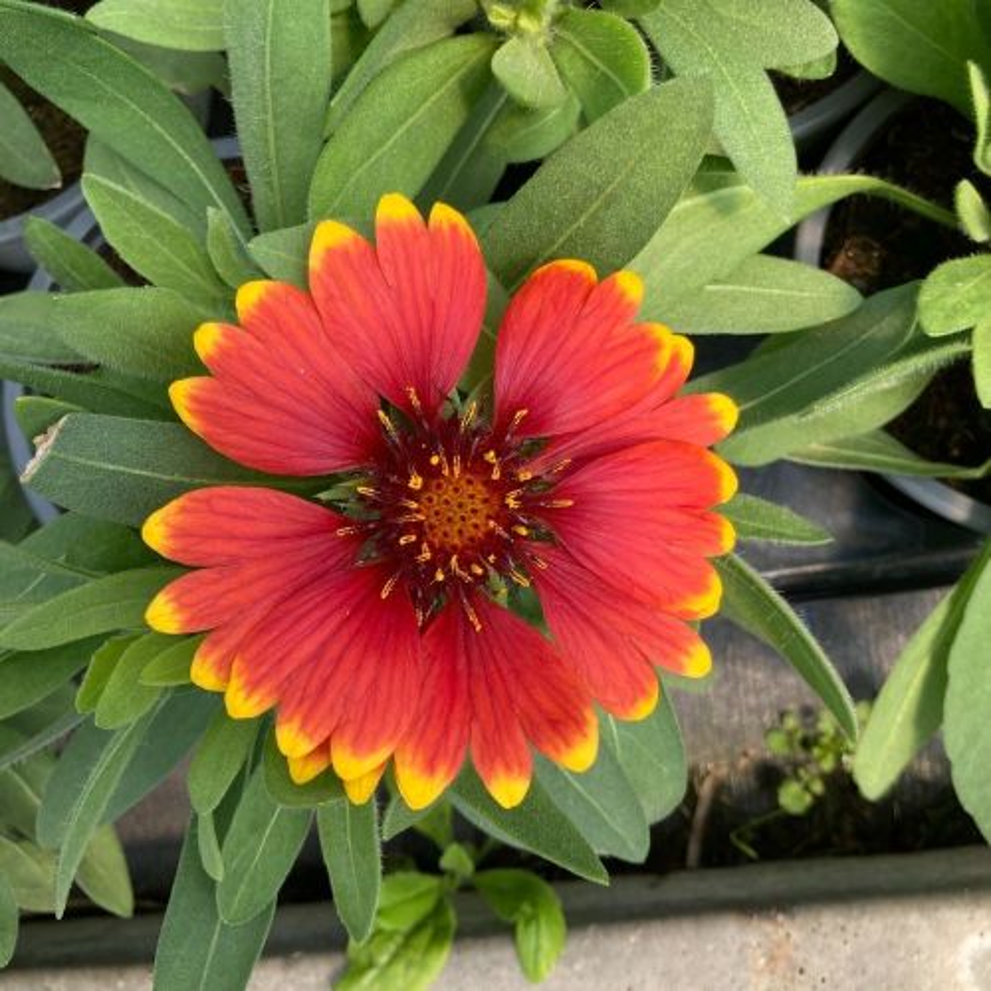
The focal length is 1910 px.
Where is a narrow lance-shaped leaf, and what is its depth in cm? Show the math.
Pixel: (605, 185)
Endpoints: (496, 274), (710, 100)
Size in the image = √((710 - 496)² + (274 - 100)²) = 276 px
Real size ≈ 3.6 cm
Distance from the camera = focal length · real size / size in the image = 1910 · 3.6 / 276 = 24.9 cm
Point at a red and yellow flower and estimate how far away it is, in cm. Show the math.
Pixel: (446, 510)
Endpoints: (399, 789), (470, 230)
Size in the image = √((470 - 399)² + (789 - 230)²) = 563 px
Real size ≈ 7.2 cm
Distance from the camera = focal length · real size / size in the image = 1910 · 7.2 / 563 = 24.4 cm
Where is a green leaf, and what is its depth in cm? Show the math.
Pixel: (740, 230)
Endpoints: (629, 266), (946, 211)
Size in the image = √((946 - 629)² + (266 - 211)²) = 322 px
Real size ≈ 4.8 cm
Distance from the camera = focal length · real size / size in the image = 1910 · 4.8 / 322 = 28.5 cm
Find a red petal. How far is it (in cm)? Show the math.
Pixel: (403, 298)
Endpoints: (379, 203), (433, 413)
Size in the image = √((433 - 379)² + (413 - 203)²) = 217 px
Real size ≈ 2.7 cm
Distance from the camera = focal length · real size / size in the image = 1910 · 2.7 / 217 = 23.8 cm
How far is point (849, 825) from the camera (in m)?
0.394
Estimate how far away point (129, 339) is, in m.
0.251
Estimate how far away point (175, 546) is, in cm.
23.3
